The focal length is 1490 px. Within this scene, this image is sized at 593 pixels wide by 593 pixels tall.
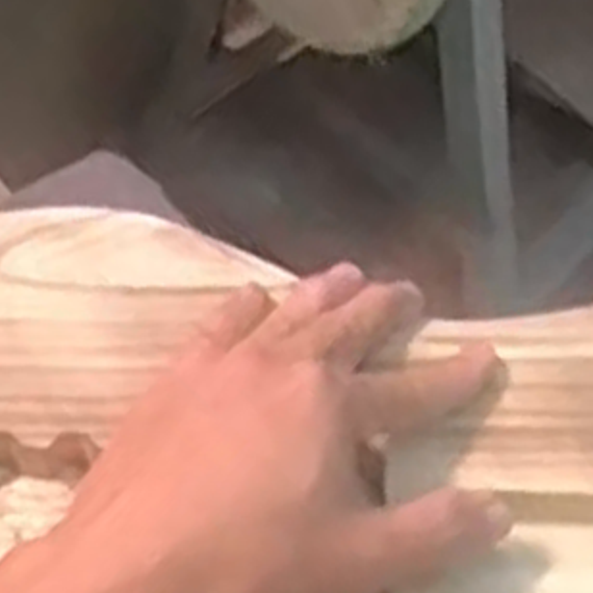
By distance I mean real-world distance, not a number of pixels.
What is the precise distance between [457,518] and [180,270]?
0.484 feet

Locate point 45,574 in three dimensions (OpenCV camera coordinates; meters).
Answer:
(-0.069, 0.077, 0.417)

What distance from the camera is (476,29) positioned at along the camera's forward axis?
1.348 meters

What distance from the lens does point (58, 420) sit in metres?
0.510

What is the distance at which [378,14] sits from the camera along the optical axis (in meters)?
1.150

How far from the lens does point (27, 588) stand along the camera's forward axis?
413 millimetres

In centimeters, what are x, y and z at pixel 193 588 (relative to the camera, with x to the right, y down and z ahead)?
(-2.9, 8.1, 41.7)

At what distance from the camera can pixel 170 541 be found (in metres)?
0.430

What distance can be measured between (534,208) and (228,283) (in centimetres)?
145.8

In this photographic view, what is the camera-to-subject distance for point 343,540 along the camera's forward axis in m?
0.446

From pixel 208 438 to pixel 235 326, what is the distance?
2.88 inches

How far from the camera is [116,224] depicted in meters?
0.567

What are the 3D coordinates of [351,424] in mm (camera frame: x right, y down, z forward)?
(17, 40, 463)

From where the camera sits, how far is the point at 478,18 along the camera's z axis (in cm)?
135.0

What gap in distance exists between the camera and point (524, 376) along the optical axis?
0.531 m

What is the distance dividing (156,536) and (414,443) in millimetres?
112

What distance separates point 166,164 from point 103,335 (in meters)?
1.340
